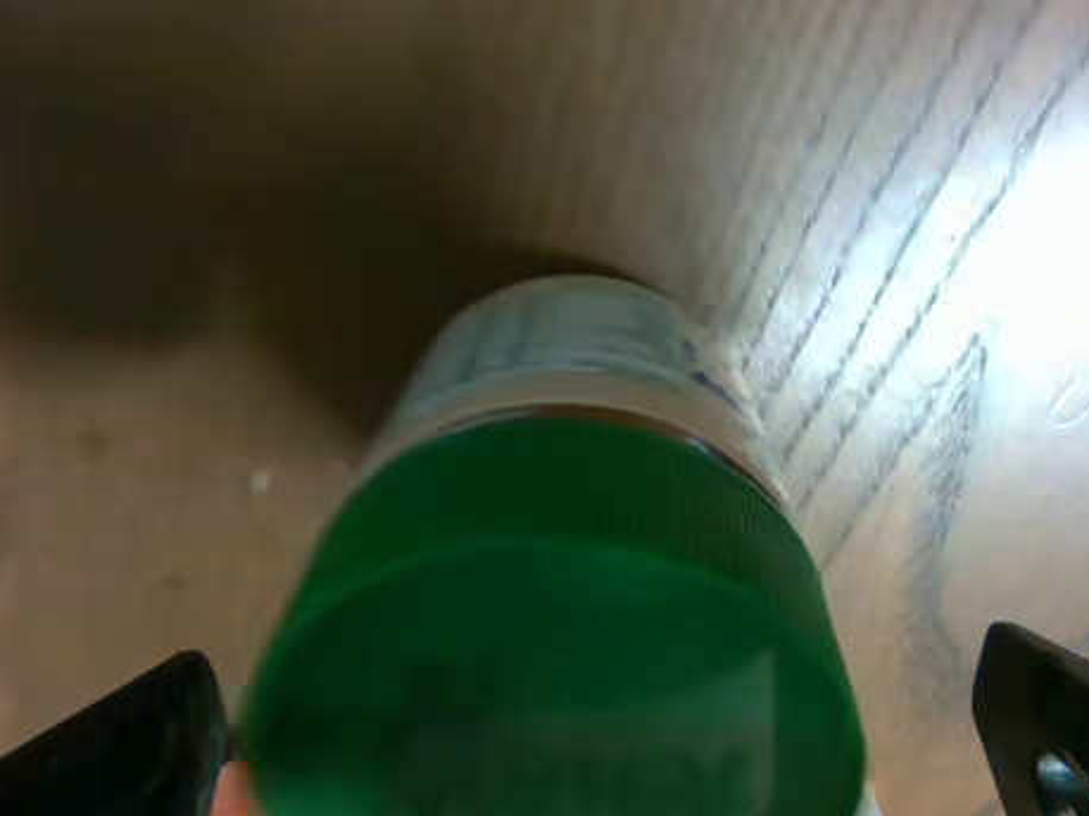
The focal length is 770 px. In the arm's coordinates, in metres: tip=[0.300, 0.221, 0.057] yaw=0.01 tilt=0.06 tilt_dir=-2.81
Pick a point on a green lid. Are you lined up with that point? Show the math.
Green lid: pixel (569, 643)
Spot straight below the gripper: (581, 708)
Gap right in the picture ≈ 0.000 m
Gap up in the picture ≈ 0.024 m
Picture right, in the arm's axes = (cos(yaw), sin(yaw)) = (cos(0.01), sin(0.01)) = (1.000, 0.010)
Picture up, in the arm's axes = (-sin(yaw), cos(yaw)) = (-0.010, 1.000)
Move = gap right × picture right + gap up × picture up = 0.000 × (1.000, 0.010) + 0.024 × (-0.010, 1.000) = (0.000, 0.024) m
Target = tip + move = (0.300, 0.221) + (0.000, 0.024) = (0.300, 0.245) m
Length of the move = √(0.000² + 0.024²) = 0.024 m
Lined up (within 0.02 m)? 0.024 ≥ 0.02, so no
